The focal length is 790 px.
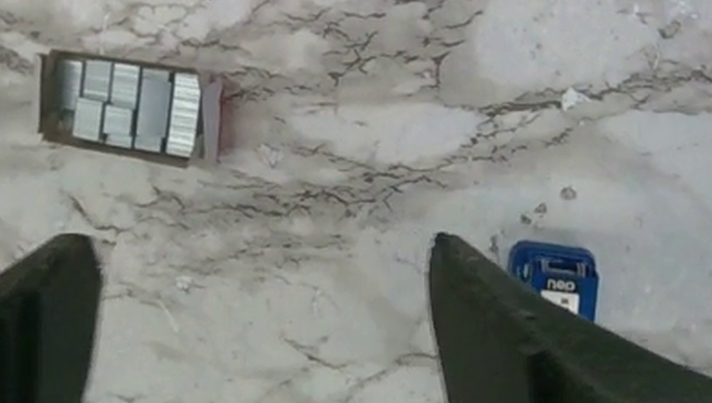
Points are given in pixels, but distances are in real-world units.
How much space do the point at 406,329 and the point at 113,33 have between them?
0.579 ft

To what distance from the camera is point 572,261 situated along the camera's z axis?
0.31m

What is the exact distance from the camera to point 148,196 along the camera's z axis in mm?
339

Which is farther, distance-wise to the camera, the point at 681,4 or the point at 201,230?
the point at 201,230

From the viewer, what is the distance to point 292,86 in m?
0.32

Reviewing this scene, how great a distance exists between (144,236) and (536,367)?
0.28 metres

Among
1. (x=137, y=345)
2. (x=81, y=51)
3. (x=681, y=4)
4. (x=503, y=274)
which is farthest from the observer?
(x=137, y=345)

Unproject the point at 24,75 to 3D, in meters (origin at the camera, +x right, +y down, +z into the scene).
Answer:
(-0.147, -0.055, 0.336)

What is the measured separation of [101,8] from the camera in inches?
12.89

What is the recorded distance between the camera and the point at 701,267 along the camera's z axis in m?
0.32

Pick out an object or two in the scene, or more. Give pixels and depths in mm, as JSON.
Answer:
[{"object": "staples", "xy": [133, 106], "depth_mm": 326}]

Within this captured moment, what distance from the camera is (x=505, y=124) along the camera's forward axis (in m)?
0.32

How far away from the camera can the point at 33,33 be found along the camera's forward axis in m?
0.33

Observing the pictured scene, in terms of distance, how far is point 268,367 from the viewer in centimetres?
34.6

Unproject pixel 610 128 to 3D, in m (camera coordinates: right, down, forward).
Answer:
(0.098, -0.029, 0.314)

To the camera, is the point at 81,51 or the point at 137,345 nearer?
the point at 81,51

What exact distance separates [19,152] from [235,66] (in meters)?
0.11

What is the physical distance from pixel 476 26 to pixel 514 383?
0.777ft
